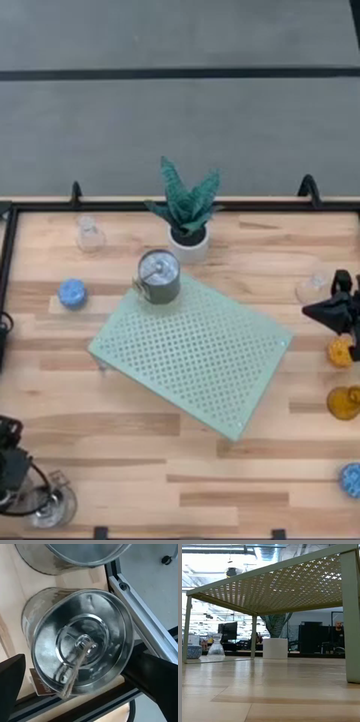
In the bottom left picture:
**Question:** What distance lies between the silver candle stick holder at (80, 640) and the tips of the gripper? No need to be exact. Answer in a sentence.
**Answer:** The silver candle stick holder at (80, 640) is located 3 cm from the end effector's fingertips.

